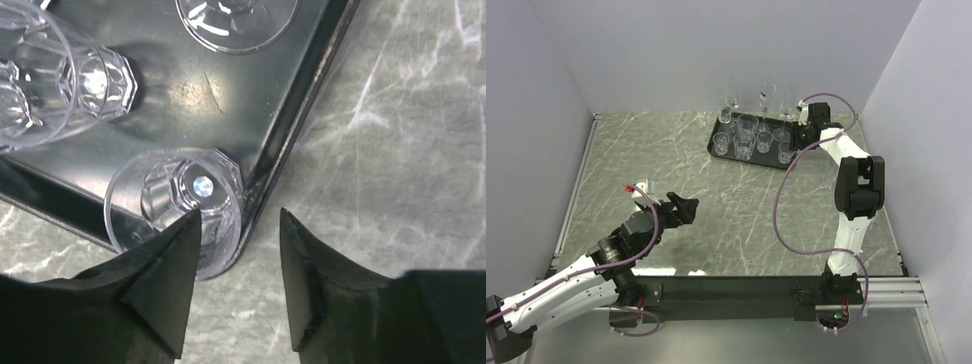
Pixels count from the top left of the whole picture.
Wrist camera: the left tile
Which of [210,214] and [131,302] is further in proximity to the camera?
[210,214]

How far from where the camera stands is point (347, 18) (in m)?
0.157

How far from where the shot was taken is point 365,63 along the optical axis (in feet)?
0.593

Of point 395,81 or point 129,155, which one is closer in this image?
point 395,81

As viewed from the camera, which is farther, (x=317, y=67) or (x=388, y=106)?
(x=388, y=106)

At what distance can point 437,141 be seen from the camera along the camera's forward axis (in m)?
0.184

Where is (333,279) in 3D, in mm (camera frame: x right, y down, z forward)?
(20, 21, 68)

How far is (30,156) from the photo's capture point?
225mm

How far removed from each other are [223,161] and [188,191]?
0.032 metres

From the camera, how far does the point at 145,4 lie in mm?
190

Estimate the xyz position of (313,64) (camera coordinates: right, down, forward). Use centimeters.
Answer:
(4.1, -6.8, 17.9)

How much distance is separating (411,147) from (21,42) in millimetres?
259

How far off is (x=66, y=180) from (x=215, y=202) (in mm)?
109

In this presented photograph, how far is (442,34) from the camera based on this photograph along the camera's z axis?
0.171 meters

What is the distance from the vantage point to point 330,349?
0.196 ft

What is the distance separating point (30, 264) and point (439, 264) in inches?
11.76

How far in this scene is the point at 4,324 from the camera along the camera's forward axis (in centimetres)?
3.6
